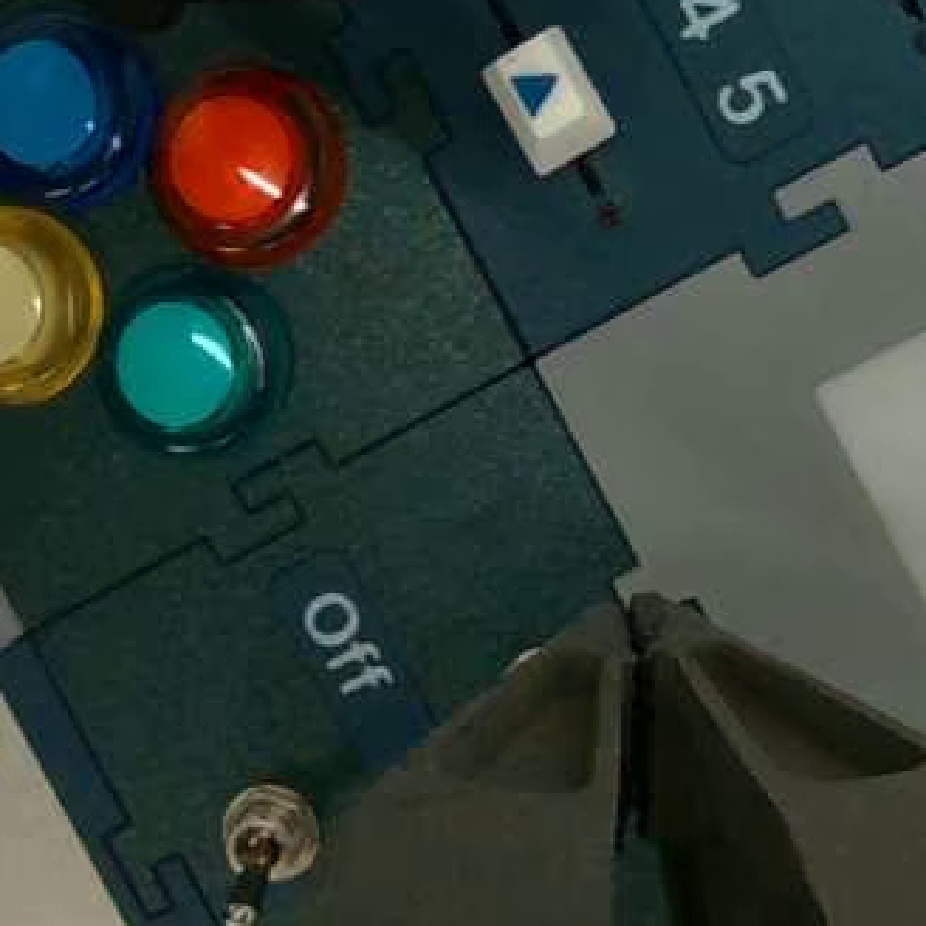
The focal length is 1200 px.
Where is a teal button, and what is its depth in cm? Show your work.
Pixel: (187, 348)
Edge pixels: (187, 297), (187, 439)
Size in the image = 439 - 297 = 142 px
True size ≈ 2.3 cm
Distance = focal length × true size / size in the image = 1200 × 2.3 / 142 = 19.4 cm
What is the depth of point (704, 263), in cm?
19.0
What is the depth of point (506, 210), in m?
0.192
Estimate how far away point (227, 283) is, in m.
0.196
